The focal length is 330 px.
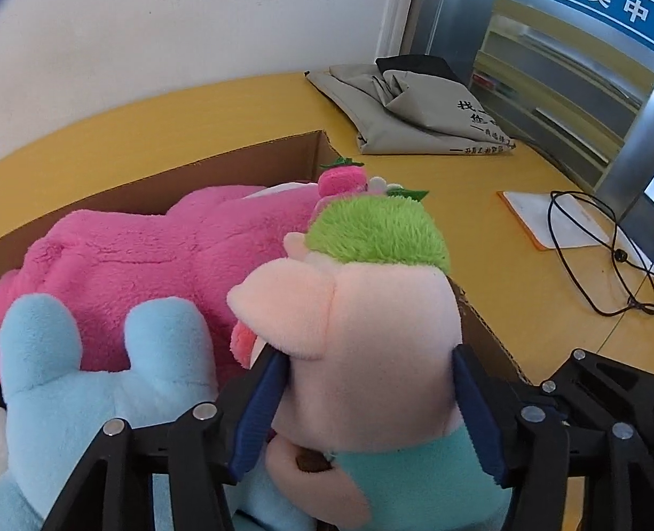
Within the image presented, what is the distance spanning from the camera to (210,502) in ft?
0.16

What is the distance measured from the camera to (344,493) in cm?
9.9

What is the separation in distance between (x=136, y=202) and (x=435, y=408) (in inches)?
10.56

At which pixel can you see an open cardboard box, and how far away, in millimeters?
(144, 193), 244 millimeters

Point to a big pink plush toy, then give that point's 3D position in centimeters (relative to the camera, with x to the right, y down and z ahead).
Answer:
[150, 265], at (-10.0, 0.0, 16.7)

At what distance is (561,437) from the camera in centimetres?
5.4

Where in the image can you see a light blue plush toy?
(86, 398)

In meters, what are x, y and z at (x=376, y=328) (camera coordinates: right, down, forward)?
(0.015, 0.019, 0.096)

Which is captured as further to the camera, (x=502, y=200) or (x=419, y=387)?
(x=502, y=200)

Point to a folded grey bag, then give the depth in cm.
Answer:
(418,116), 43.3 cm

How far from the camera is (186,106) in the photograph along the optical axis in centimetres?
51.4

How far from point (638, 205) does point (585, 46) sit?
0.974ft

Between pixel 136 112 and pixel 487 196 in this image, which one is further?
pixel 136 112

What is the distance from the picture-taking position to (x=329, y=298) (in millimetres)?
100

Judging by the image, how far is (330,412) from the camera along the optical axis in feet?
0.33

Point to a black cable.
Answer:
[589,254]

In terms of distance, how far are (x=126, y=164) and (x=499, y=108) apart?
700mm

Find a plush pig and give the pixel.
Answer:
[364,318]

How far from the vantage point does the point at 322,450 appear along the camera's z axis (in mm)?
107

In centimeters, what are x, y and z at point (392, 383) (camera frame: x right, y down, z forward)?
(2.0, 3.7, 9.6)

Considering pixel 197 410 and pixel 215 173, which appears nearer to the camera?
pixel 197 410

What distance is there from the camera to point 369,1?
1.838 ft

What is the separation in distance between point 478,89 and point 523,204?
0.38 meters
